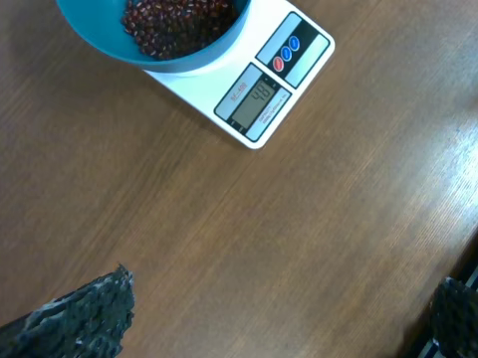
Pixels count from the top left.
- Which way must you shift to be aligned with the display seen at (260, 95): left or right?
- left
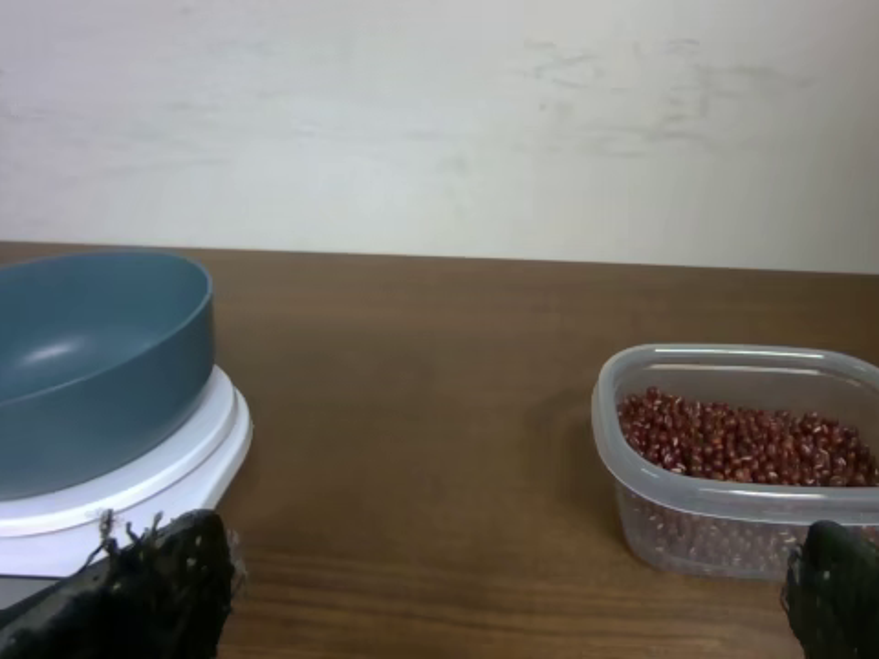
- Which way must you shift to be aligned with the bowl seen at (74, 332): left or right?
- left
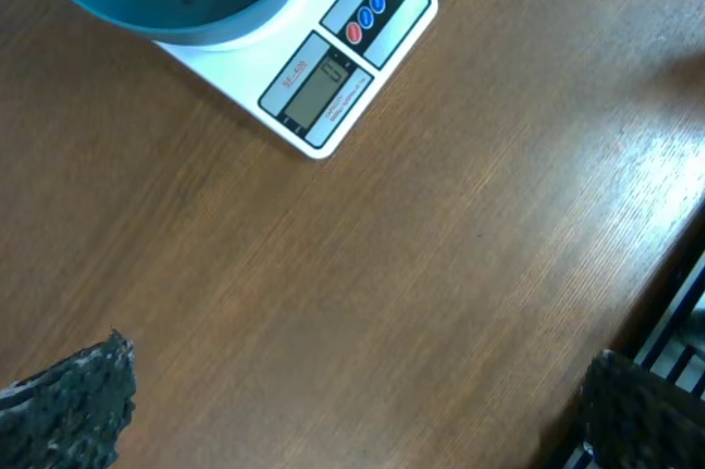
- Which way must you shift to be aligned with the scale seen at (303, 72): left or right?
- left
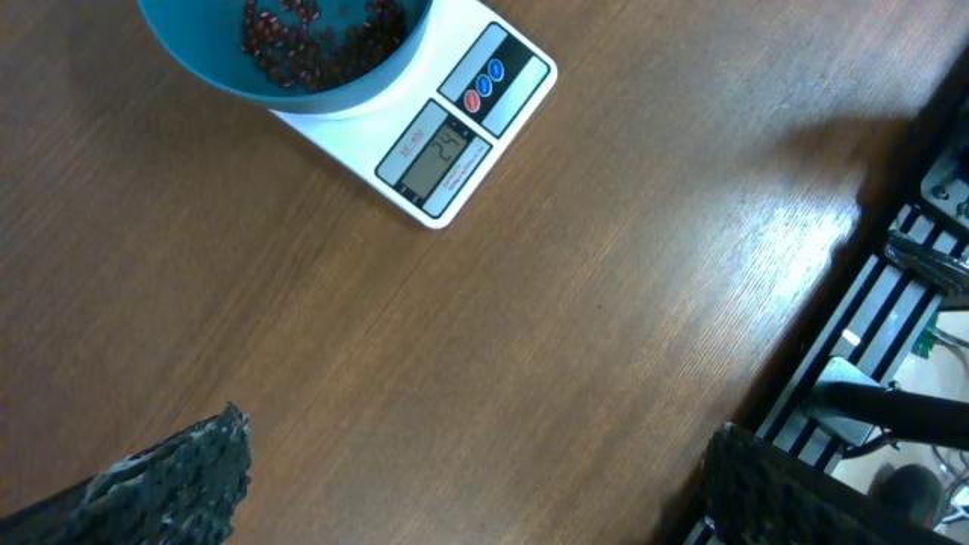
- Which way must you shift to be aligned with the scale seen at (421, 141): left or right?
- left
